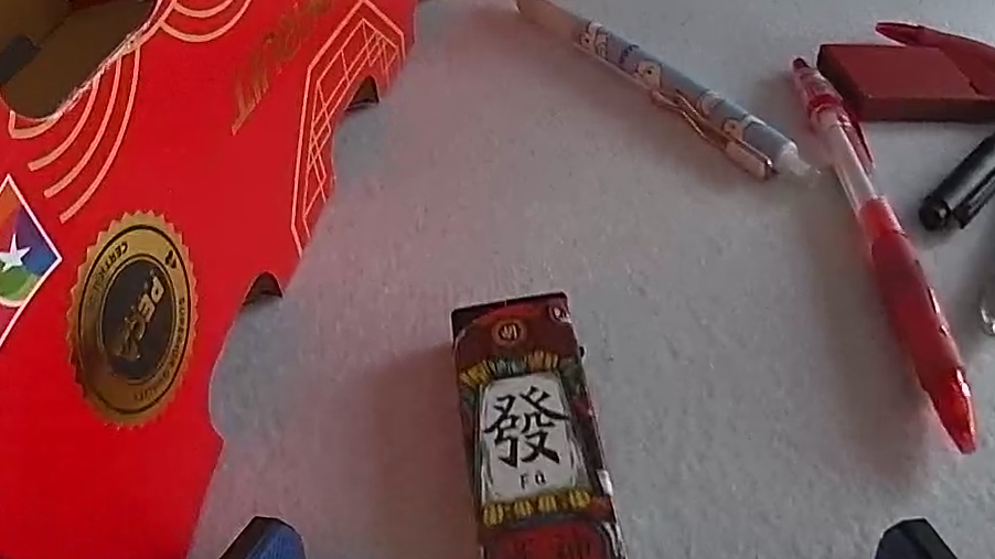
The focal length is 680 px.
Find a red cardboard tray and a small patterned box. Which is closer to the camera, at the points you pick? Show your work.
Red cardboard tray: pixel (109, 200), depth ≈ 8.1 cm
Small patterned box: pixel (545, 475), depth ≈ 11.2 cm
Depths: 8.1 < 11.2
Closer: red cardboard tray
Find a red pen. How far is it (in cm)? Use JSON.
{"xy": [892, 266], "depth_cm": 14.6}
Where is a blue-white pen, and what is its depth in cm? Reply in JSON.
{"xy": [661, 84], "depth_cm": 19.1}
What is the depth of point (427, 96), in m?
0.199
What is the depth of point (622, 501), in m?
0.121
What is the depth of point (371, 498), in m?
0.120
